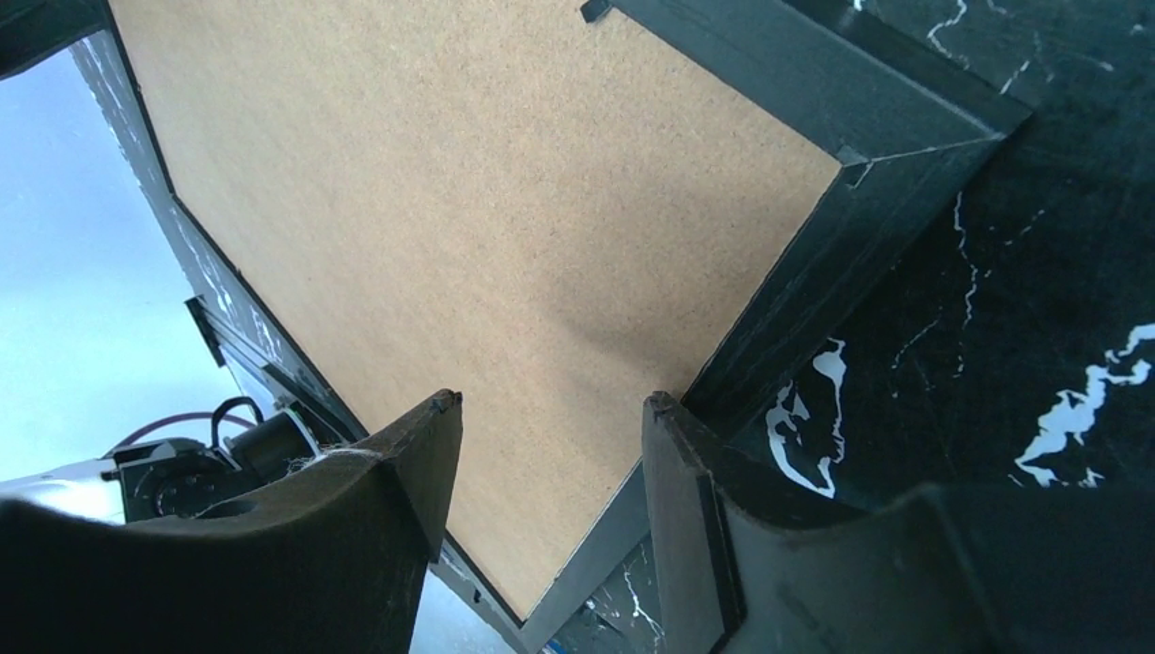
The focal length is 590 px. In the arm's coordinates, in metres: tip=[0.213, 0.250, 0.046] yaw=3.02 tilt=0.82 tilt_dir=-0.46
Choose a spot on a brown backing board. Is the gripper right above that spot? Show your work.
Brown backing board: at (474, 177)
Spot straight below the gripper: (626, 350)
Gap right in the picture ≈ -0.060 m
Gap up in the picture ≈ 0.035 m
Picture right, in the arm's axes = (cos(yaw), sin(yaw)) = (cos(3.02), sin(3.02)) = (-0.993, 0.121)
Picture up, in the arm's axes = (-sin(yaw), cos(yaw)) = (-0.121, -0.993)
Move = gap right × picture right + gap up × picture up = -0.060 × (-0.993, 0.121) + 0.035 × (-0.121, -0.993) = (0.055, -0.042) m
New position = tip + move = (0.213, 0.250) + (0.055, -0.042) = (0.268, 0.208) m
Length of the move = √(0.055² + (-0.042)²) = 0.069 m
Lined up (within 0.02 m)? 0.069 ≥ 0.02, so no
